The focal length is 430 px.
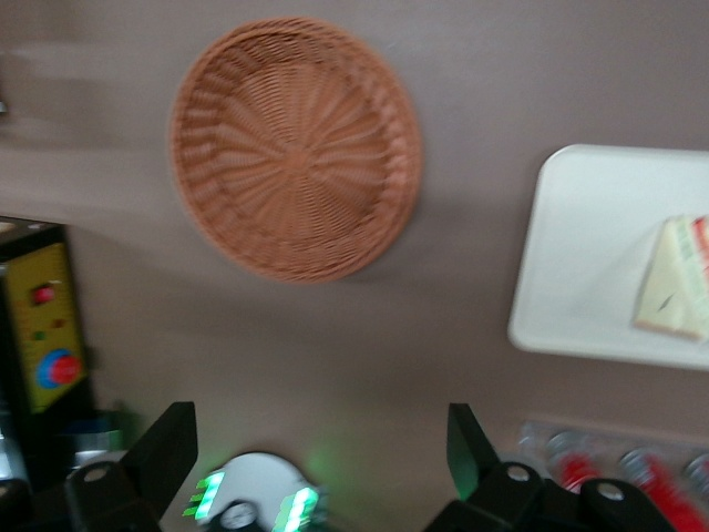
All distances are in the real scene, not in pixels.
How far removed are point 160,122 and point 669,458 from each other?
84.2cm

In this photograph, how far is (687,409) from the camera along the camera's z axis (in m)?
0.59

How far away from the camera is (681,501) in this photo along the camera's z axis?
592mm

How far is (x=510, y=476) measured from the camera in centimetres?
10.2

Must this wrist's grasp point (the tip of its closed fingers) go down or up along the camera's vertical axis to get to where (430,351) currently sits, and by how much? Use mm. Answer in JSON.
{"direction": "down", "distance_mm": 61}

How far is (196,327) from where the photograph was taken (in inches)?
25.57

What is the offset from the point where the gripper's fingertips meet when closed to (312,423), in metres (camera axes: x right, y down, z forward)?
(-0.059, 0.191, 0.522)

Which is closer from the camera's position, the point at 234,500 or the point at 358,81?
the point at 358,81

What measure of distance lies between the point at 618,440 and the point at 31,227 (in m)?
0.88

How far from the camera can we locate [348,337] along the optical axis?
620mm

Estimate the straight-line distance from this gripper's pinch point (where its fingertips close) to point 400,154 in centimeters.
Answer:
37.1

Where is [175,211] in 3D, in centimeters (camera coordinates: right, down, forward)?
(-24.9, -8.3, 58.5)

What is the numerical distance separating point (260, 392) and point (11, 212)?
450 millimetres

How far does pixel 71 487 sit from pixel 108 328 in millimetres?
660

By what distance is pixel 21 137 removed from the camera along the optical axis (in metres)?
0.58

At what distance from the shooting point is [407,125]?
450 millimetres

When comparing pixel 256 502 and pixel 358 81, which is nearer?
pixel 358 81

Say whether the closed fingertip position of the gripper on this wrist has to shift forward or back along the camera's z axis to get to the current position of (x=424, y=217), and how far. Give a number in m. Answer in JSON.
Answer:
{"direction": "forward", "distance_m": 0.377}

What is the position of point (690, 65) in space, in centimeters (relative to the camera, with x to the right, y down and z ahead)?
(34.7, -21.4, 44.6)

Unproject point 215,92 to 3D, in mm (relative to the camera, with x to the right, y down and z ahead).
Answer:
(-165, -208, 496)

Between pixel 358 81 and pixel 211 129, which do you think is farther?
pixel 211 129

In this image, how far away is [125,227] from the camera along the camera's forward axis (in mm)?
605

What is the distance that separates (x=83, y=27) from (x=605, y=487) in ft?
2.18

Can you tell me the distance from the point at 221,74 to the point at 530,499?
51.1 centimetres

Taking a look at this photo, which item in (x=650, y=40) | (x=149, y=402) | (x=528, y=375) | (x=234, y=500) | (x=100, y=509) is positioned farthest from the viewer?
(x=149, y=402)

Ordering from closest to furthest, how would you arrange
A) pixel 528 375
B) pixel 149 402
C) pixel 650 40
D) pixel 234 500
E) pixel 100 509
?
pixel 100 509 < pixel 650 40 < pixel 528 375 < pixel 234 500 < pixel 149 402

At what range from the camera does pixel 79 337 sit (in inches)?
26.42
